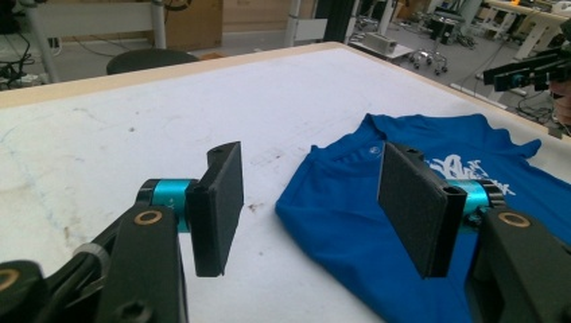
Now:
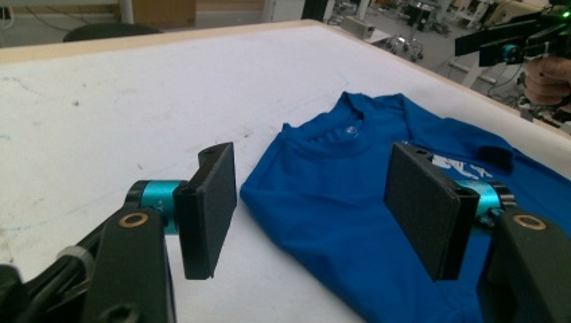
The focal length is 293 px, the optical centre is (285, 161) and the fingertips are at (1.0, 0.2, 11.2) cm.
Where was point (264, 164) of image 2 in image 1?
[295, 182]
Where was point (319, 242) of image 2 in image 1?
[346, 254]
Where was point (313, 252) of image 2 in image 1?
[341, 263]
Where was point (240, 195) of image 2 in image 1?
[275, 211]
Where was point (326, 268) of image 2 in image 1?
[354, 279]
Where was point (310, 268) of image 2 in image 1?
[340, 279]
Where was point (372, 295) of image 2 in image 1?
[396, 303]
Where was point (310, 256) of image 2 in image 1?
[339, 267]
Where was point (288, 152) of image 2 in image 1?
[317, 172]
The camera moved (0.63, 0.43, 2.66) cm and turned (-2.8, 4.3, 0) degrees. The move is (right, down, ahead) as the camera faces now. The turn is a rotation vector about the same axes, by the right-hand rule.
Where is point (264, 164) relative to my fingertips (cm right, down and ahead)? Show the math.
In image 1: (295, 182)
Lens distortion: small
Without the rotation = (295, 182) rotated by (2.8, -4.3, 0) degrees = (273, 168)
Disparity in x = 273 - 264 = 9 px, too small to triangulate
Estimated depth ≈ 24.0 cm
Right of the camera = (x - centre x) * depth / focal length = (264 - 285) * 24.0 / 293 = -1.7 cm
Down from the camera = (y - centre y) * depth / focal length = (164 - 161) * 24.0 / 293 = 0.2 cm
Offset = (right, down, depth) - fingertips = (-1.7, 0.2, 24.0) - (1.0, 0.2, 11.2) = (-2.7, 0.0, 12.8) cm
Between the fingers? no
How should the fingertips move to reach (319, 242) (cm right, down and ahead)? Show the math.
In image 1: (346, 254)
Lens distortion: small
Without the rotation = (346, 254) rotated by (2.8, -4.3, 0) degrees = (323, 237)
Disparity in y = 237 - 242 = -5 px, too small to triangulate
Estimated depth ≈ 18.7 cm
Right of the camera = (x - centre x) * depth / focal length = (319 - 285) * 18.7 / 293 = 2.2 cm
Down from the camera = (y - centre y) * depth / focal length = (242 - 161) * 18.7 / 293 = 5.2 cm
Offset = (right, down, depth) - fingertips = (2.2, 5.2, 18.7) - (1.0, 0.2, 11.2) = (1.2, 5.0, 7.5) cm
Between the fingers? no
